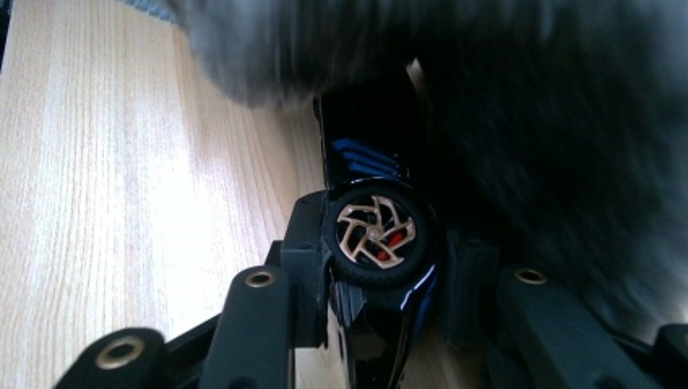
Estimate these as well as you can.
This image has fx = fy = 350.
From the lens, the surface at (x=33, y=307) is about 12.5 cm away.
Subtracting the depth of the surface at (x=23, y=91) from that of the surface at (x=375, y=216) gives -8.8 cm.
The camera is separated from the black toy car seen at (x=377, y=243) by 7.7 cm.
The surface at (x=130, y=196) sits 14.7 cm from the camera.
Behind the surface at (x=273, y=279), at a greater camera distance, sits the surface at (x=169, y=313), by 5.8 cm.
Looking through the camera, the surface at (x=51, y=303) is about 12.6 cm away.
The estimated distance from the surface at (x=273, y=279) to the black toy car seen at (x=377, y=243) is 2.4 cm.
